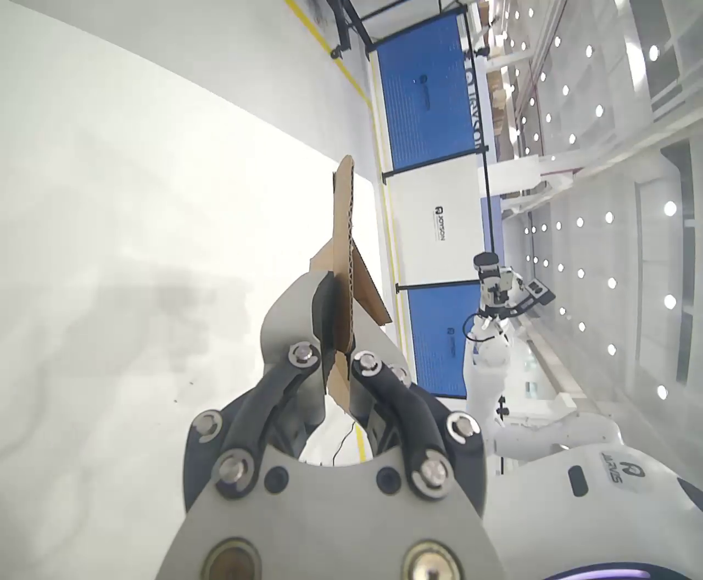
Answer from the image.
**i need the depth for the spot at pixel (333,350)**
13.1cm

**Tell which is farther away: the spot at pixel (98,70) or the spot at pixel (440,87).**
The spot at pixel (440,87)

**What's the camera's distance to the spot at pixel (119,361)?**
21.9cm

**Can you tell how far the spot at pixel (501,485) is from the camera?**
46.3cm

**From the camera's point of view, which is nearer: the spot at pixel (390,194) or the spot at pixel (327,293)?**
The spot at pixel (327,293)

